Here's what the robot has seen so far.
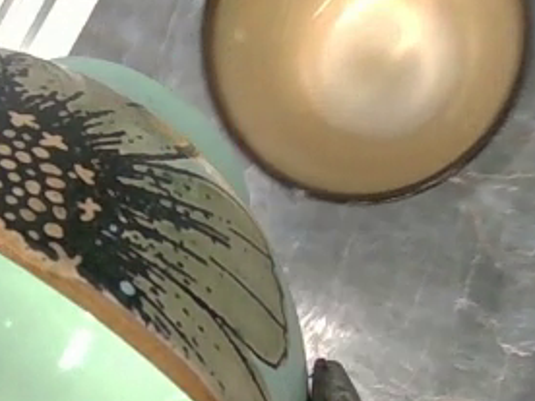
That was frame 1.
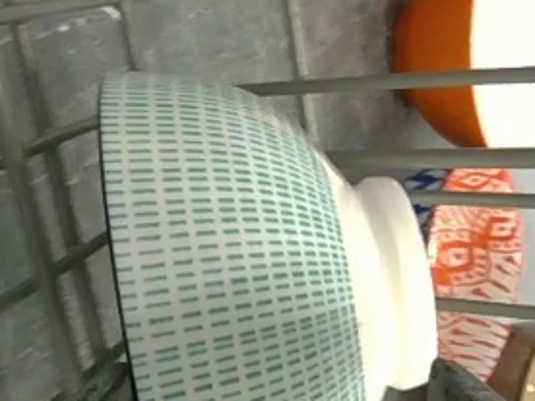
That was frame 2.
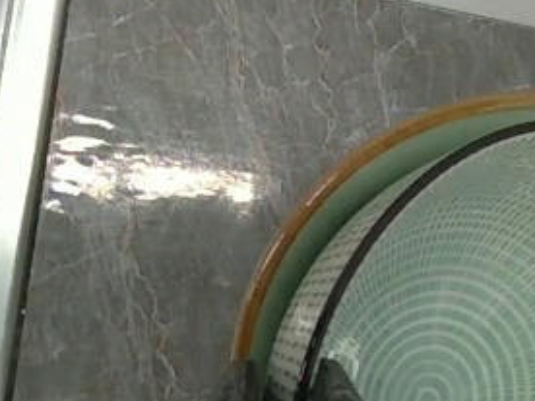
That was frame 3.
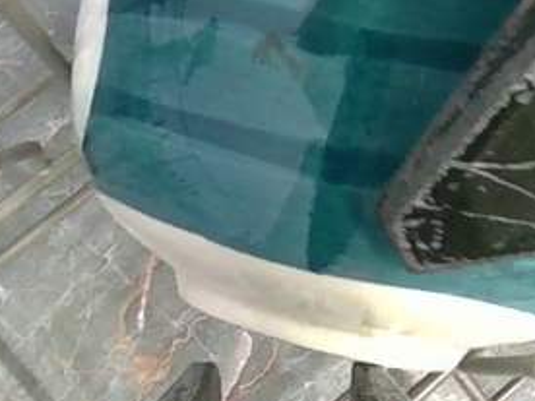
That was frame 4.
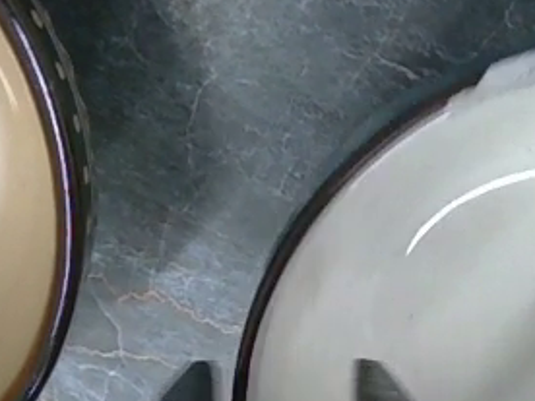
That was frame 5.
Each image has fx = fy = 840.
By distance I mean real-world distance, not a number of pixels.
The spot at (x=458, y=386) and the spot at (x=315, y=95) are 71 millimeters apart.
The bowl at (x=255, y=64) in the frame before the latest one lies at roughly 114 millimeters from the camera.
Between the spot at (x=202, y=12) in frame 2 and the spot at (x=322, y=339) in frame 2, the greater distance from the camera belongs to the spot at (x=202, y=12) in frame 2.
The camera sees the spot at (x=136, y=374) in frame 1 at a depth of 171 millimeters.
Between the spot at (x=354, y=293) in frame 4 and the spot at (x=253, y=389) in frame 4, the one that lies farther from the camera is the spot at (x=253, y=389) in frame 4.
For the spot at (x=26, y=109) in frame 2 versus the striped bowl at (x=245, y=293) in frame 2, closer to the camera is the striped bowl at (x=245, y=293) in frame 2.
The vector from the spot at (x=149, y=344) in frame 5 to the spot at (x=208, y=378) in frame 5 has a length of 59 millimeters.
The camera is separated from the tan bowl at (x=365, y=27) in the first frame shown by 330 millimeters.
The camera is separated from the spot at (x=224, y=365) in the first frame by 99 millimeters.
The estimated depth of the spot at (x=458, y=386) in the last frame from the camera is 124 millimeters.
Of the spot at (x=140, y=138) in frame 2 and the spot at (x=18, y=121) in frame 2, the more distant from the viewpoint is the spot at (x=18, y=121) in frame 2.
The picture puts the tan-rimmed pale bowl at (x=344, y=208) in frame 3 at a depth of 159 millimeters.
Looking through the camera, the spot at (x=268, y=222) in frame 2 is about 150 millimeters away.
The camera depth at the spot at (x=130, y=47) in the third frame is 222 millimeters.
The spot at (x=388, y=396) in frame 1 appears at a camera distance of 338 millimeters.
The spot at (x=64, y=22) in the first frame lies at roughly 392 millimeters from the camera.
